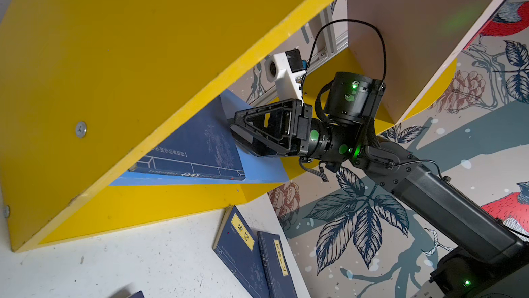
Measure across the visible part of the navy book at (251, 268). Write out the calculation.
Real size ≈ 19.5 cm
Opposite edges: (221, 223), (268, 294)
Apparent size = √((268 - 221)² + (294 - 223)²) = 85 px
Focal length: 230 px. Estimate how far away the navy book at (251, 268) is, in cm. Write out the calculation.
Depth = focal length × real size / apparent size = 230 × 19.5 / 85 = 52.8 cm
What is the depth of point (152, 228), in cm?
34.7
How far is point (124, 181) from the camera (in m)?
0.165
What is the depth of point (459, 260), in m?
0.373
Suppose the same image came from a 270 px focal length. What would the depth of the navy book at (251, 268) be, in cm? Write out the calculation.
Depth = focal length × real size / apparent size = 270 × 19.5 / 85 = 61.9 cm
